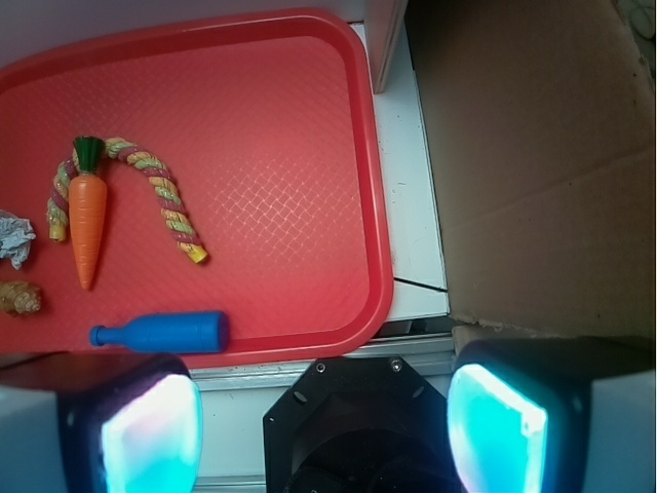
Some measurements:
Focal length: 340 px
Prompt: the depth at the spot at (356, 225)? Use m.
Response: about 0.293 meters

Prompt: How much distance separates the camera from the spot at (280, 162)? Use m.
Response: about 0.298 meters

Prompt: From the camera, how far is the spot at (28, 204)? Use m.
Response: about 0.297 meters

